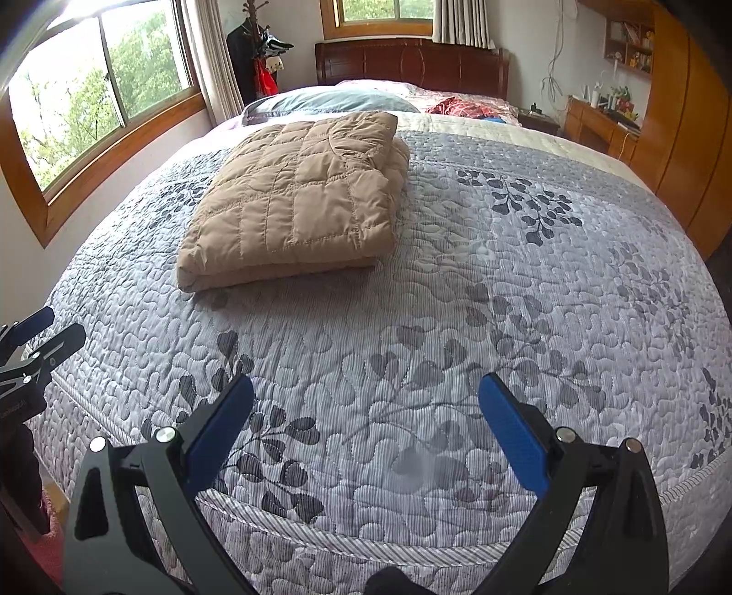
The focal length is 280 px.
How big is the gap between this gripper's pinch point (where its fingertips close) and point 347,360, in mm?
107

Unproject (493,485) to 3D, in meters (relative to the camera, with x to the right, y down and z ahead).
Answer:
(0.094, 0.139, 0.161)

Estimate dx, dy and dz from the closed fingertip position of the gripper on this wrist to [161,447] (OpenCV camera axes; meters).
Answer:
(-0.064, 0.008, -0.071)

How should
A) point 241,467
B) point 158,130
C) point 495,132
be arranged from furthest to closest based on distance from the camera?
point 158,130
point 495,132
point 241,467

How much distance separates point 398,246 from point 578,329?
0.22 meters

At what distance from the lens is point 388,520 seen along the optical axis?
0.15 m

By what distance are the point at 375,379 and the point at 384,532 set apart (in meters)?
0.12

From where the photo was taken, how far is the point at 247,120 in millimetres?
874

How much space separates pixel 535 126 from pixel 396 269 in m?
2.68

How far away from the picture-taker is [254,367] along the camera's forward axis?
0.23m

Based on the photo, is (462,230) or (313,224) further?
(462,230)

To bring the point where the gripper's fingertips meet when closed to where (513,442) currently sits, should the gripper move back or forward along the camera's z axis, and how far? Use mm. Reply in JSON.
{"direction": "back", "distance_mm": 46}

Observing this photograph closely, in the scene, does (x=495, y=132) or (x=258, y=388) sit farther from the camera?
(x=495, y=132)

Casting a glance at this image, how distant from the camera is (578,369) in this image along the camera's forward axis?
20.3cm

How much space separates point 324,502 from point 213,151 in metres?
0.85

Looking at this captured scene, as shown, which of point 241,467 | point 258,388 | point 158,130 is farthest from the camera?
point 158,130

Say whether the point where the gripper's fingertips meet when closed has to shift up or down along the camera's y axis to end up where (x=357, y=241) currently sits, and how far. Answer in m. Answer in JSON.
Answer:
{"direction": "up", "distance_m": 0.087}

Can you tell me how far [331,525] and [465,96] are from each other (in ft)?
8.83

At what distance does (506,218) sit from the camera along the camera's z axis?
0.34 metres

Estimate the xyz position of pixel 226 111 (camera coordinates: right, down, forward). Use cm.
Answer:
(-100.7, -133.7, 146.2)

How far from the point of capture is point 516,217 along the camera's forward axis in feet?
1.10

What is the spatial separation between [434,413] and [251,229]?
0.773 ft

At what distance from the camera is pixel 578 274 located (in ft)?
0.88

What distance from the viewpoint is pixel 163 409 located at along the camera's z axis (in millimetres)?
207

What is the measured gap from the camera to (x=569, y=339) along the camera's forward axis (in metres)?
0.22

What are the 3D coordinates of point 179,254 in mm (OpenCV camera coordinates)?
(-207, -50, 254)

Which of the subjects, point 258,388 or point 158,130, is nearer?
point 258,388
